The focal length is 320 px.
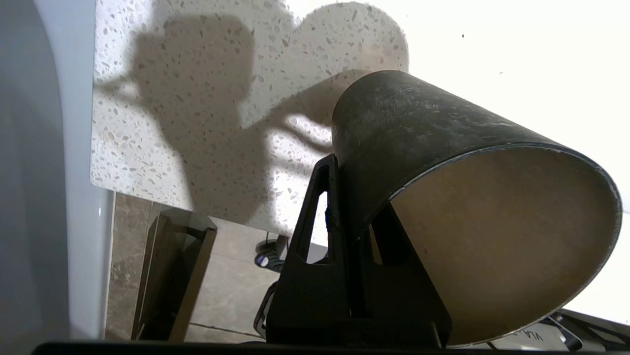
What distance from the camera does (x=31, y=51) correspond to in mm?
388

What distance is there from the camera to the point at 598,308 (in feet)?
1.248

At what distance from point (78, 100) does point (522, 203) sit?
1.660 ft

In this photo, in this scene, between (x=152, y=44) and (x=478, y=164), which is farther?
(x=152, y=44)

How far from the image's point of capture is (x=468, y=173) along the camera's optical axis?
15.9 cm

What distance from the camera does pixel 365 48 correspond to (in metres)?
0.210

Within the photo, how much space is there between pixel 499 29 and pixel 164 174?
26.1 centimetres

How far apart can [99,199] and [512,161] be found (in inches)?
22.24

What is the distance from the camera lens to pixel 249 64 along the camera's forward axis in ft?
0.692

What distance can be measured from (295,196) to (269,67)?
4.18 inches

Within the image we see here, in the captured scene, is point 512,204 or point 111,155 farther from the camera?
point 111,155

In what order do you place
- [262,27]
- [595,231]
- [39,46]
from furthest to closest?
[39,46], [262,27], [595,231]

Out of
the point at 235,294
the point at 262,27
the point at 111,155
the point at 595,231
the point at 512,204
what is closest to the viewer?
the point at 595,231

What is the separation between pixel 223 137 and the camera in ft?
0.778

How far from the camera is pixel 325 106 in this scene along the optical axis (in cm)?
23.0

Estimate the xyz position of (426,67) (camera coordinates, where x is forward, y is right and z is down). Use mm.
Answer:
(220, 77, -79)

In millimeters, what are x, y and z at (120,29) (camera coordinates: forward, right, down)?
(195, -118, -93)

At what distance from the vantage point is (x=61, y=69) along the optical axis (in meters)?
0.399

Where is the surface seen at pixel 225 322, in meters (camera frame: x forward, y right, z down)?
(1.302, -0.362, 0.570)

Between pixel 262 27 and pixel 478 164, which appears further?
pixel 262 27

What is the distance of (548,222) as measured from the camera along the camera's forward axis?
12.6 cm

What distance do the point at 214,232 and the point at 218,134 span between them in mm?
926

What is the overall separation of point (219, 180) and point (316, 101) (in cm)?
10.0
